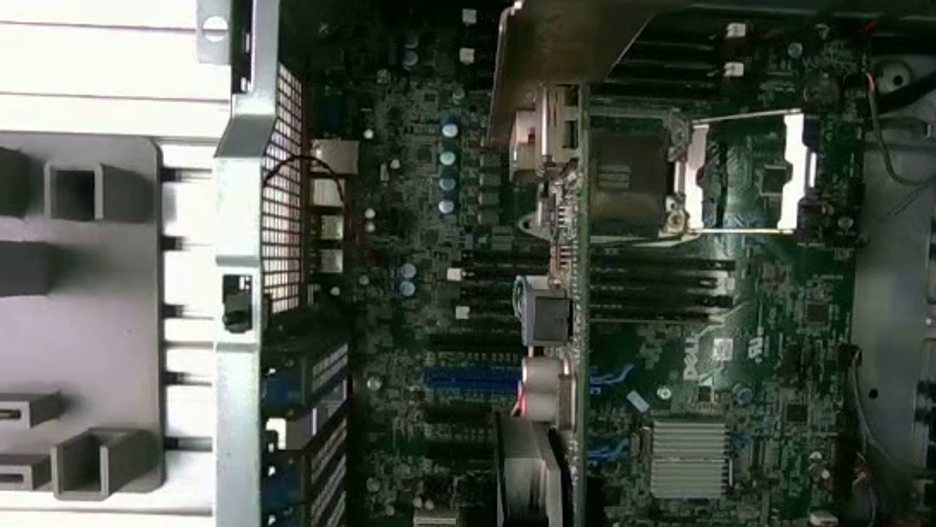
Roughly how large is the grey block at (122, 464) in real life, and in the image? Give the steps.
Real size ≈ 5.8 cm
Endpoints: (52, 464), (162, 464)
Size in the image = 162 - 52 = 110 px
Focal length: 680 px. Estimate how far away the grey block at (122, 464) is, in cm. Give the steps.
Distance = focal length · real size / size in the image = 680 · 5.8 / 110 = 35.9 cm
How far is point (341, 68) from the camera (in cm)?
36.6
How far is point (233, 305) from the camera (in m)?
0.23
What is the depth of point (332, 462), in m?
0.34
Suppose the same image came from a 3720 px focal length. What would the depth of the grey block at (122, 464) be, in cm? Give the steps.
Distance = focal length · real size / size in the image = 3720 · 5.8 / 110 = 196.1 cm
